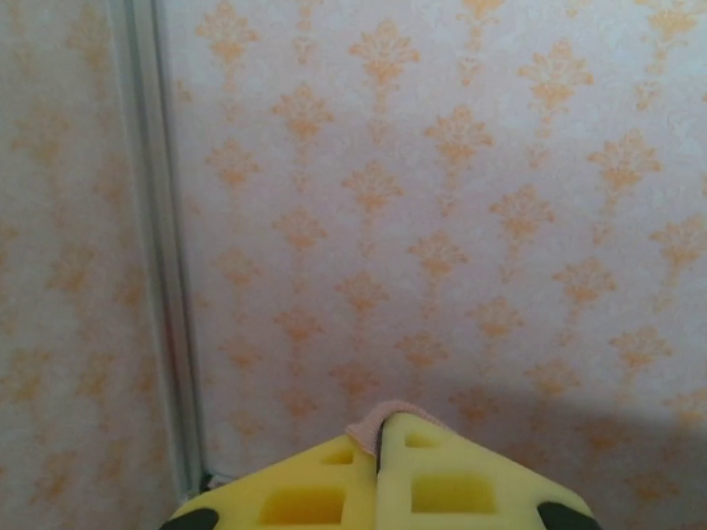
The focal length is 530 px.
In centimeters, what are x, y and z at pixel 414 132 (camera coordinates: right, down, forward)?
(5.5, -11.8, 46.9)

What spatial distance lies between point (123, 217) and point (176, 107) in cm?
11.9

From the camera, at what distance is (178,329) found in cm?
62.7

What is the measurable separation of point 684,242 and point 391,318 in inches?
11.38

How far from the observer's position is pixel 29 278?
0.421 metres

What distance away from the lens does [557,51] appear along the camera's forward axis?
1.338 ft

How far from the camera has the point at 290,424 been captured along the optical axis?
0.697 m

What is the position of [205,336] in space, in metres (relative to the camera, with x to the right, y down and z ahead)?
(-0.180, 0.087, 0.658)

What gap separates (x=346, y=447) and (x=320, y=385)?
58.4 centimetres

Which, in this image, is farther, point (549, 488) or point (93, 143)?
point (93, 143)

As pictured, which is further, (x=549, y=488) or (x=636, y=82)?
(x=636, y=82)

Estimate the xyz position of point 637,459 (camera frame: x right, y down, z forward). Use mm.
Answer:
(317, 217, 584)

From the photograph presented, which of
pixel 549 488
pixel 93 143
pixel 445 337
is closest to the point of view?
pixel 549 488

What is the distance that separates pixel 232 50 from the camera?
47.2cm

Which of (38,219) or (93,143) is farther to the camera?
(93,143)

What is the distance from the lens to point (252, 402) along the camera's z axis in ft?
2.283

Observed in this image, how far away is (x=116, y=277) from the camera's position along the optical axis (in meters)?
0.532

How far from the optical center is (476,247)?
50.9 cm

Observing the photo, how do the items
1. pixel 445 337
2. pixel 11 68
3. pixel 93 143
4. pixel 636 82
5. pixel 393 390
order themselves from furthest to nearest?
1. pixel 393 390
2. pixel 445 337
3. pixel 93 143
4. pixel 636 82
5. pixel 11 68

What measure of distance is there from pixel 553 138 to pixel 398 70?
5.67 inches

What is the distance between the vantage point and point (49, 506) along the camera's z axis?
0.500 metres

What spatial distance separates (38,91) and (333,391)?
0.436 metres

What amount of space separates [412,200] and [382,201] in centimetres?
2.9
